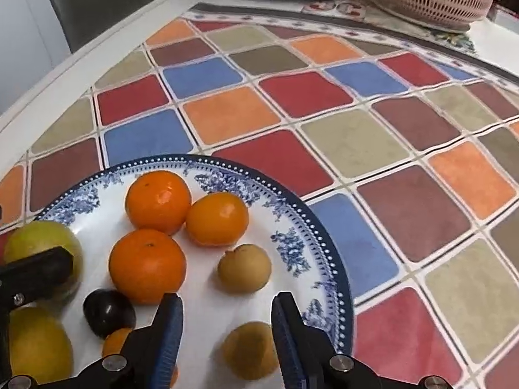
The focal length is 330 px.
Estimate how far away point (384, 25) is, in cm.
38.0
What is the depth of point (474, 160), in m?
0.215
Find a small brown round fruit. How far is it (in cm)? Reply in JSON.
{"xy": [249, 355], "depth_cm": 13.4}
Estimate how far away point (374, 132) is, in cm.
24.0
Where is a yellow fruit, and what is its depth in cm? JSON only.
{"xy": [243, 269], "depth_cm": 15.6}
